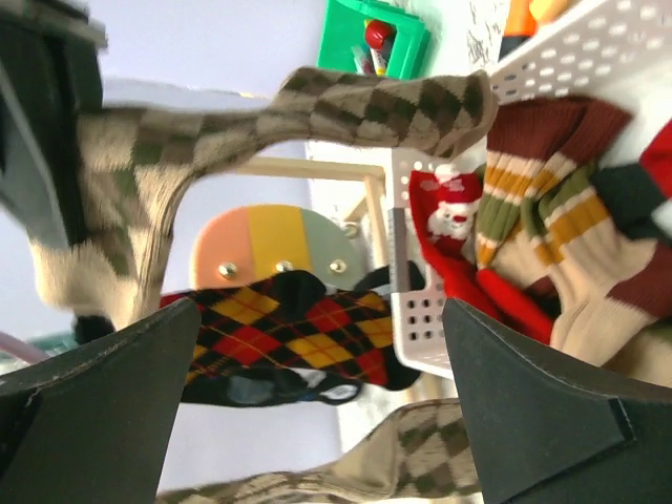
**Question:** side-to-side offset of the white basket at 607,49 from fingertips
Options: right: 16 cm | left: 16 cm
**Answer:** right: 16 cm

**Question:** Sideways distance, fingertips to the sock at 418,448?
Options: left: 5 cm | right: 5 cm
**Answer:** right: 5 cm

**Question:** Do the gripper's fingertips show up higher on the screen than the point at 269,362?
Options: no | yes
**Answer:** yes

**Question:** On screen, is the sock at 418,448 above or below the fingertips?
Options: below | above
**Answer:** below

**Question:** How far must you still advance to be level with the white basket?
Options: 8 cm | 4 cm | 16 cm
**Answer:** 16 cm

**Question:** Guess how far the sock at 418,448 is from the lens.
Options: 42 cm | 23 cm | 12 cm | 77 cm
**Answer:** 23 cm

